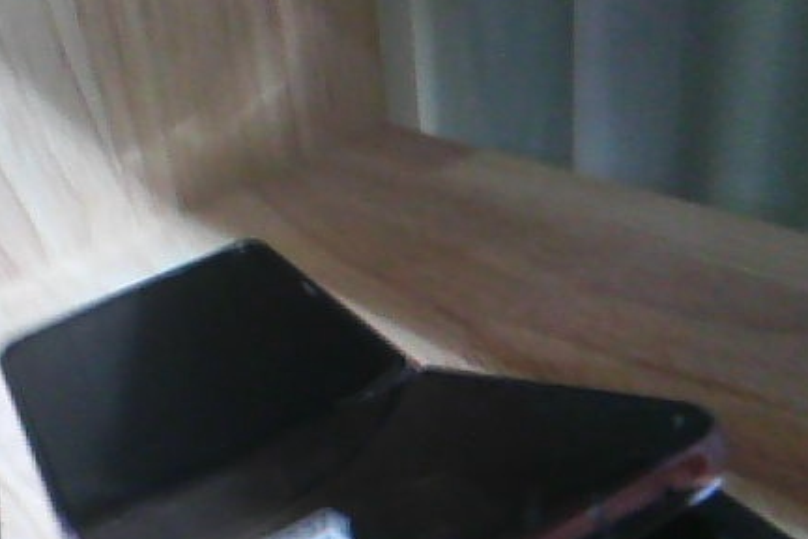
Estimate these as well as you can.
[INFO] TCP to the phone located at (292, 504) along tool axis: 0.008 m
